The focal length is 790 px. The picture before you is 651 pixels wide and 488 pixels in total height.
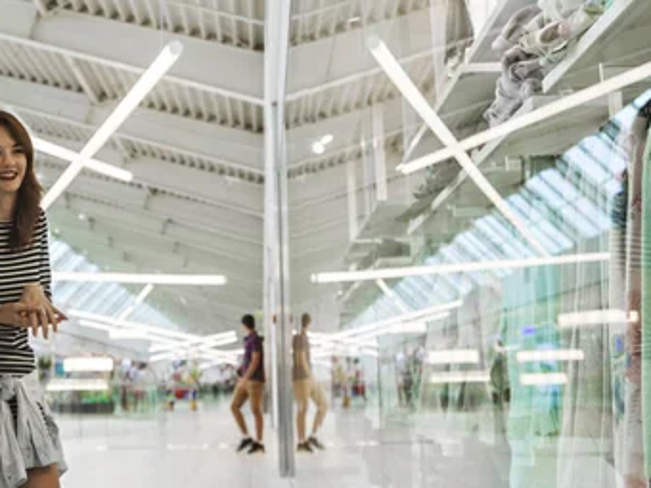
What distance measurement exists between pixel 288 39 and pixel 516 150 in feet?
11.2

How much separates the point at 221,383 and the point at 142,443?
12.1ft

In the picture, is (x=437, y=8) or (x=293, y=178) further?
(x=293, y=178)

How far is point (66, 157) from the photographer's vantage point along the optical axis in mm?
6289

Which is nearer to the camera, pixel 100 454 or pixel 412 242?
pixel 412 242

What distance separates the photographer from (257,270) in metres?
12.5

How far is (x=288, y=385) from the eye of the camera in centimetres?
615

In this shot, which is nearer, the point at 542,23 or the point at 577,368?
the point at 577,368

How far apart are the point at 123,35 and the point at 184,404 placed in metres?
5.65

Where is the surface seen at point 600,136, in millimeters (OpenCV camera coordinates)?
(296, -117, 903)

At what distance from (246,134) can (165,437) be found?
387 cm

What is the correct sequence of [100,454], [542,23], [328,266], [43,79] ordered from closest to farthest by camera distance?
[542,23] < [328,266] < [100,454] < [43,79]

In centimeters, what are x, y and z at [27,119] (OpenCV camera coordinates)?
(-298, -125, 762)

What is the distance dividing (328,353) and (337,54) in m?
1.52

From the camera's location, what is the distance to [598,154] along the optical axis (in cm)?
90

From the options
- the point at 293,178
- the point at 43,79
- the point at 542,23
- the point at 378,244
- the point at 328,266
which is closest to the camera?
the point at 542,23

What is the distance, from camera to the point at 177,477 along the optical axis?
15.9 ft

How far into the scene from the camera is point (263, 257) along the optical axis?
12210 millimetres

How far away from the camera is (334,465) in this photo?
3408mm

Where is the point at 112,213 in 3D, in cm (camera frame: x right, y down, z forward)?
(-219, -32, 792)

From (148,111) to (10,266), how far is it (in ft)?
25.9

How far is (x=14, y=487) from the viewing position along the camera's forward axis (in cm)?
127

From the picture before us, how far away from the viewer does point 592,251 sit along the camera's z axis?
90 cm
